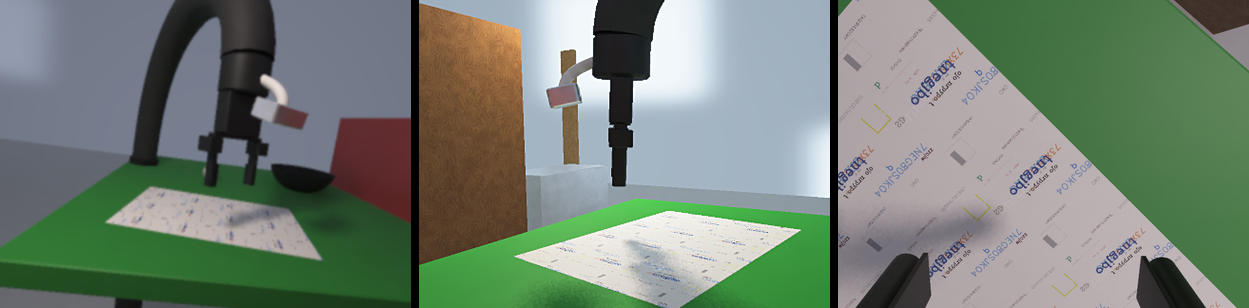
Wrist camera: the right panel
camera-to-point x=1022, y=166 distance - 16.9cm
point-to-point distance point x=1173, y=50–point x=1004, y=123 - 9.4cm
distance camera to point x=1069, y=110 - 16.4cm
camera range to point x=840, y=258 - 17.5cm
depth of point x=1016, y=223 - 17.5cm
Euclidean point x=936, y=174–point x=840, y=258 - 7.4cm
